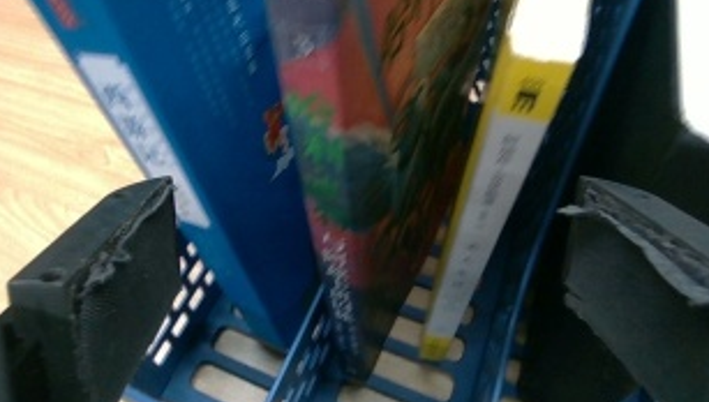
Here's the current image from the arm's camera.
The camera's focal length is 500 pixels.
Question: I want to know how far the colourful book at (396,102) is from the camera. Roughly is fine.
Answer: About 16cm.

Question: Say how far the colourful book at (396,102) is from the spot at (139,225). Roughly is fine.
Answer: About 10cm.

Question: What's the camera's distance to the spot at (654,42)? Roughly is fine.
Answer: About 15cm.

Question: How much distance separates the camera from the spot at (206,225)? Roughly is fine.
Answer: About 20cm.

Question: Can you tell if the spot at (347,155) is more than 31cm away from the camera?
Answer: No.

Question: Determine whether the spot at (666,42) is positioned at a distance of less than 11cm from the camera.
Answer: No.

